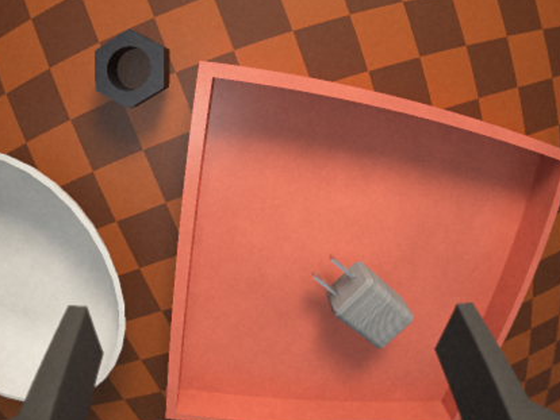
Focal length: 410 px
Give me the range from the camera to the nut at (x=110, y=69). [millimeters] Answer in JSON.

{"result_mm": 168}

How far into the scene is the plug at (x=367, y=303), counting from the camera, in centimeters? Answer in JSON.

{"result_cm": 20.0}

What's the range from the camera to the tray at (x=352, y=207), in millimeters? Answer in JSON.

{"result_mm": 211}

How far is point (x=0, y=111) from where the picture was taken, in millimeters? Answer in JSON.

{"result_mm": 177}

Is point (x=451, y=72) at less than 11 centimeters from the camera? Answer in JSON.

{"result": false}

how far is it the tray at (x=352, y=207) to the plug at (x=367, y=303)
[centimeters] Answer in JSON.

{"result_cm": 5.0}

